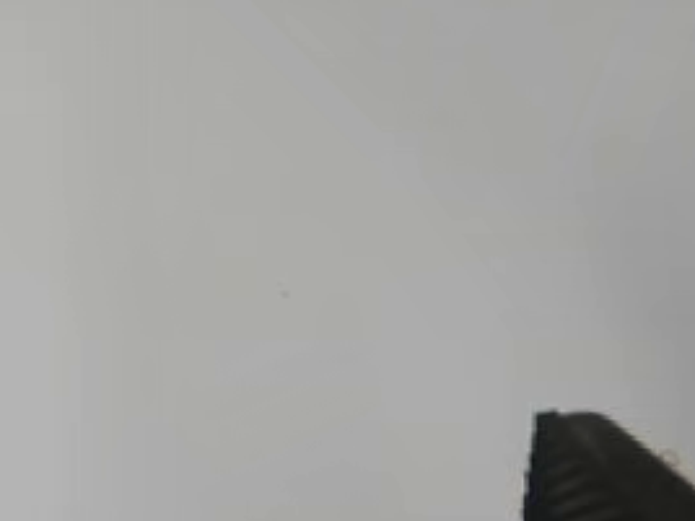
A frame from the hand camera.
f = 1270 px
Q1. Can you measure pixel (x=250, y=136) to pixel (x=359, y=180) (millimetres)?
A1. 44

Q2. Range to pixel (x=283, y=73) (millimetres)?
A2. 484

Q3. distance from pixel (x=283, y=73) to pixel (x=213, y=276) (millimetres)?
A3. 98

Q4. How far does pixel (x=359, y=180) lie from the point of view of this shot (millimetres)?
A4. 456

Q5. Tell me which of pixel (x=675, y=387) and pixel (x=110, y=16) is more distant from the lens.
A5. pixel (x=110, y=16)

Q6. Guess how far pixel (x=392, y=104) is from the lens. Measure in millimetres.
A6. 480

